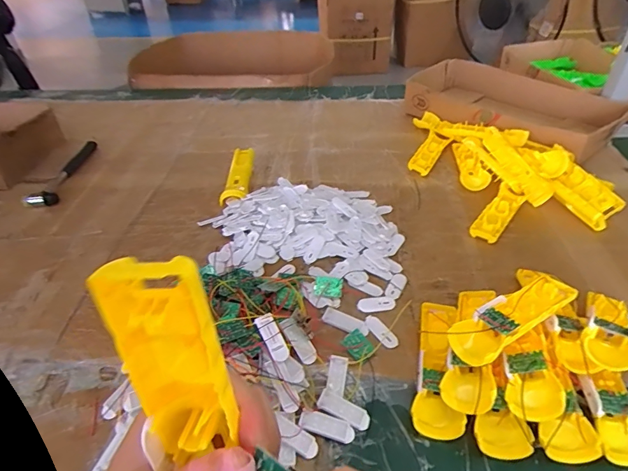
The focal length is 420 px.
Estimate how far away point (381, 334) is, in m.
0.515
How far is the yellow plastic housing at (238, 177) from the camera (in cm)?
77.8
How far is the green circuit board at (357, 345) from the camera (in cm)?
49.3
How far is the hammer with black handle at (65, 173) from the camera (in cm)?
84.1
